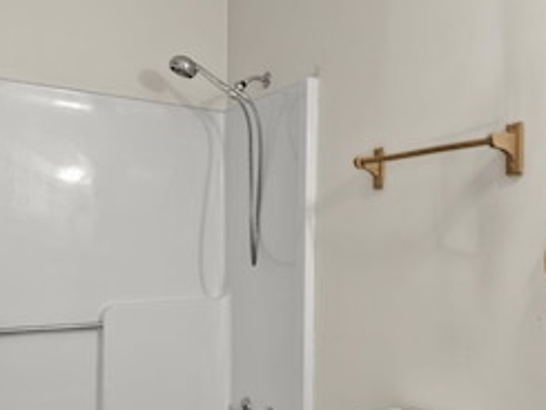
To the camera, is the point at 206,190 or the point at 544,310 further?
the point at 206,190

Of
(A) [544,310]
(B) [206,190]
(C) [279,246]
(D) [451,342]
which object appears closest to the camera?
(A) [544,310]

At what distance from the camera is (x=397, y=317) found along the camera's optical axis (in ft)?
6.20

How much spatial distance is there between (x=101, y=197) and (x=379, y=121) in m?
1.32

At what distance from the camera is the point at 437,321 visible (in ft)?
5.66

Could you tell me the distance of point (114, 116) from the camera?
2854 mm

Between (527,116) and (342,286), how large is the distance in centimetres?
94

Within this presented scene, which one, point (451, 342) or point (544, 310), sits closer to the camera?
point (544, 310)

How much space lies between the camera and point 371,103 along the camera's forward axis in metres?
2.05

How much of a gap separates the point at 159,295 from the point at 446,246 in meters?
1.54

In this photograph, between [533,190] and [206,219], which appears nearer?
[533,190]

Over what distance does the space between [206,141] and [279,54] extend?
604mm

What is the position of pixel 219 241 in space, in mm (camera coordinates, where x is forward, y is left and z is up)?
(3045, 220, -177)

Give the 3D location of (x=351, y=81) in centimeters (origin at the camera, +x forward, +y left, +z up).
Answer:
(215, -27, 41)

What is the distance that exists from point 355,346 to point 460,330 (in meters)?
0.51

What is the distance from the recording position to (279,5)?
2652 mm

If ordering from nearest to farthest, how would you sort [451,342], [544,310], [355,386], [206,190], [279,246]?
[544,310] < [451,342] < [355,386] < [279,246] < [206,190]

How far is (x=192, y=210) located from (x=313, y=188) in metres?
0.82

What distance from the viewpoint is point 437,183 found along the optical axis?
1756mm

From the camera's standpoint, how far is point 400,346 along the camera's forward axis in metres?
1.87

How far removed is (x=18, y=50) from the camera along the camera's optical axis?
2.71 m

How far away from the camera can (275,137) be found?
2.61m

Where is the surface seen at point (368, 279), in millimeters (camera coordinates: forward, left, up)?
(2036, -317, -243)
